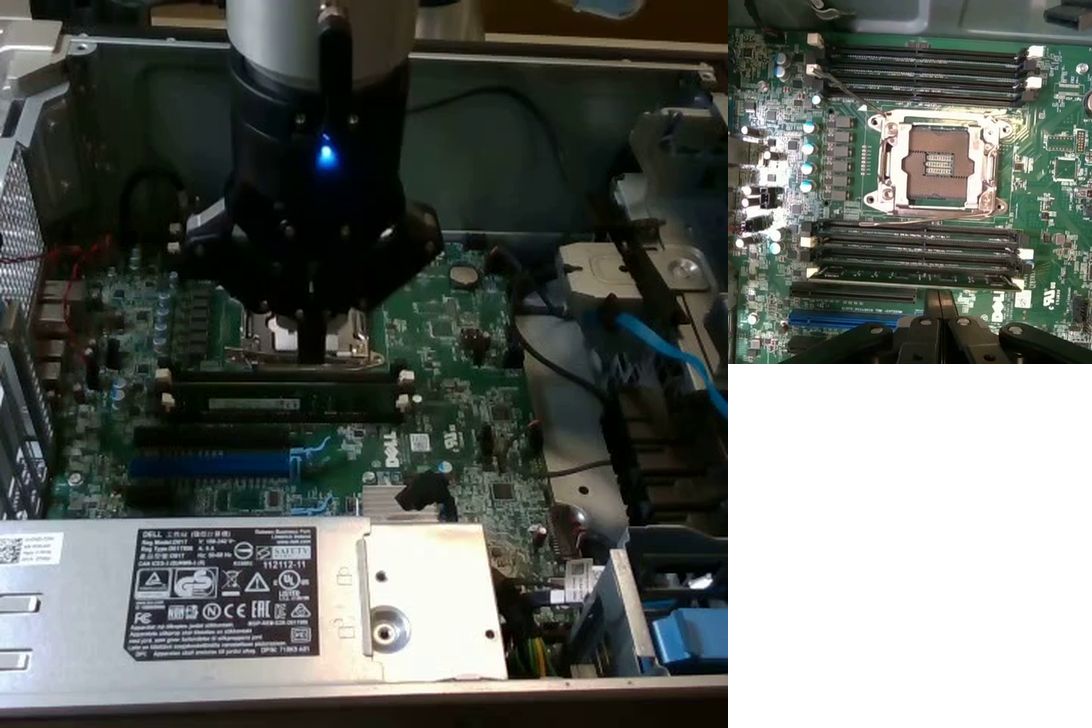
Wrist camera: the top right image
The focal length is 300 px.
1. What's the as-the-crow-flies distance from the socket at x=936, y=162 to the ram at x=916, y=270?
a) 37 centimeters b) 4 centimeters c) 17 centimeters d) 8 centimeters
d)
2. What's the as-the-crow-flies distance from the spot at x=876, y=144 to the spot at x=813, y=241?
a) 15 centimeters b) 8 centimeters c) 30 centimeters
b)
3. What's the as-the-crow-flies distance from the spot at x=1042, y=73 to the spot at x=855, y=213?
a) 17 centimeters b) 10 centimeters
a)
